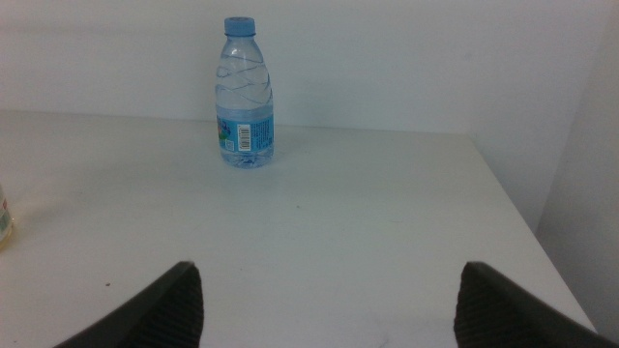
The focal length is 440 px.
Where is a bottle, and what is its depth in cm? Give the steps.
Position in the image: (244, 95)
Edge pixels: (215, 94), (271, 91)
Apparent size = √((271 - 215)² + (94 - 91)²) = 56 px
True size ≈ 6.3 cm
Distance from the camera = focal length × true size / apparent size = 440 × 6.3 / 56 = 49.5 cm
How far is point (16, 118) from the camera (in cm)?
62.9
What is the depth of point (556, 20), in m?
0.570
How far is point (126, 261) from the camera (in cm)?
37.0
